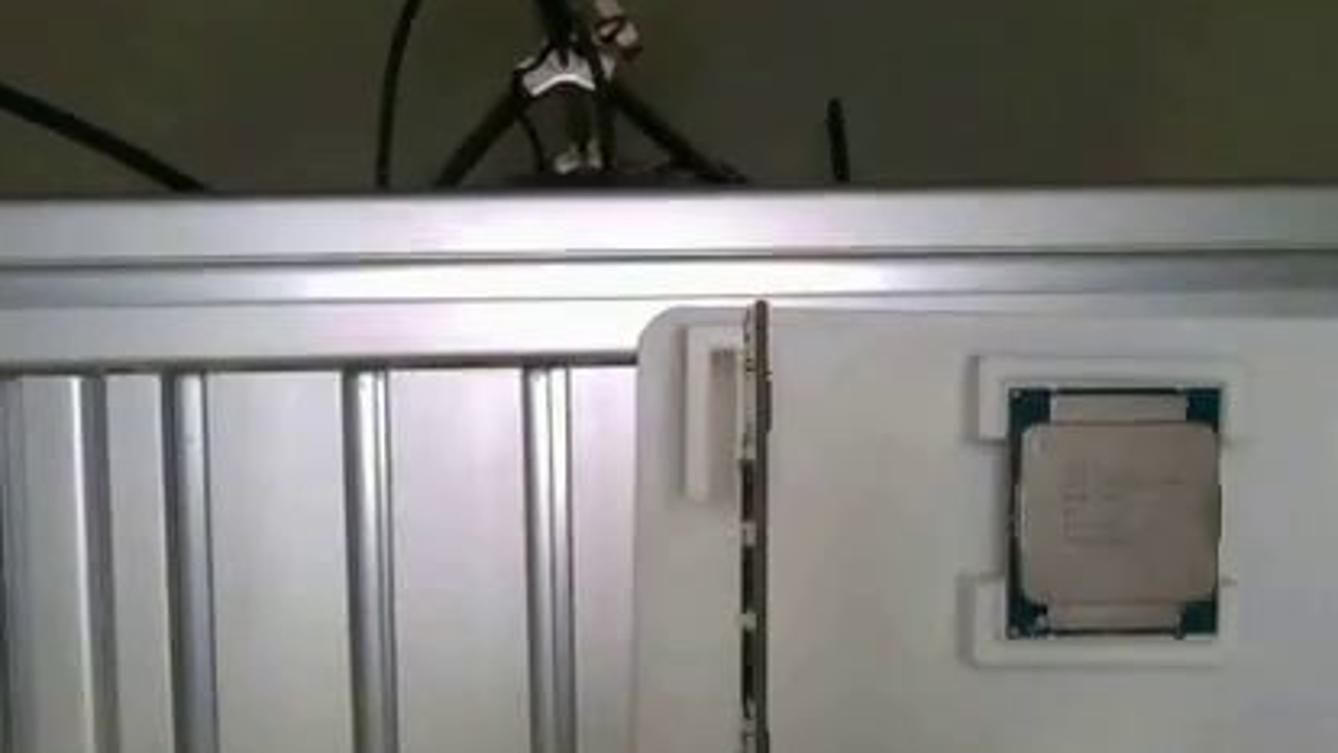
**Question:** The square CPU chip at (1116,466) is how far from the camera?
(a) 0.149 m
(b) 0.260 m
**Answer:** b

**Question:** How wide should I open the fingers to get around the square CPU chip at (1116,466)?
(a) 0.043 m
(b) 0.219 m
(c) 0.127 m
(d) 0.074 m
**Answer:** a

